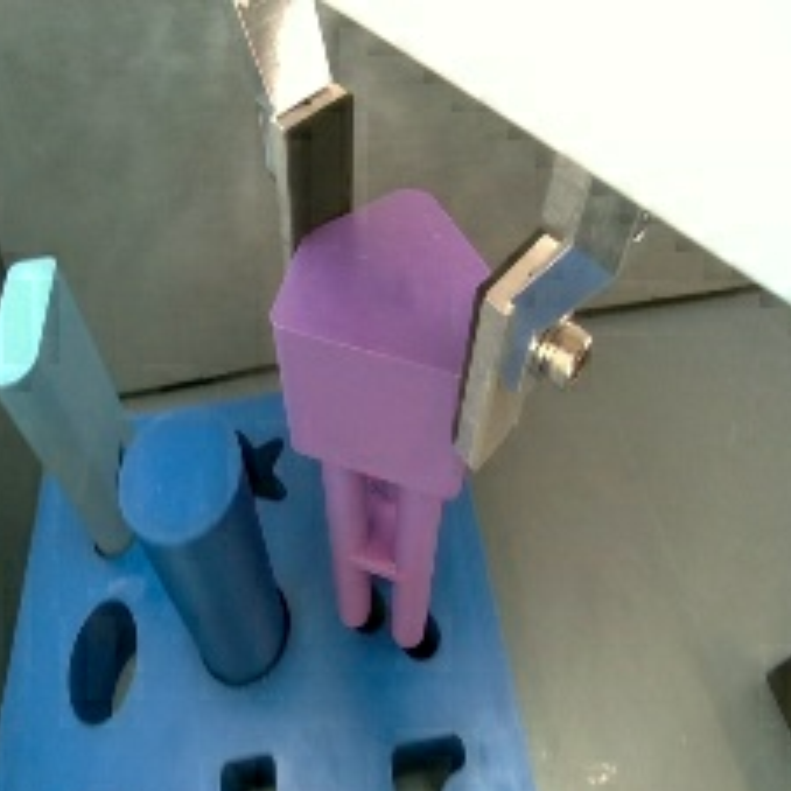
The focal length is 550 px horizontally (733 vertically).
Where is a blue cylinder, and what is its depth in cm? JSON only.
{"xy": [208, 544], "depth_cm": 17.3}
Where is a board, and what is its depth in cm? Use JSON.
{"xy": [131, 778], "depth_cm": 23.2}
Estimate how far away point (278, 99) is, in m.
0.137
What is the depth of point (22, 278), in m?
0.221
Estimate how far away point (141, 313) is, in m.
0.377
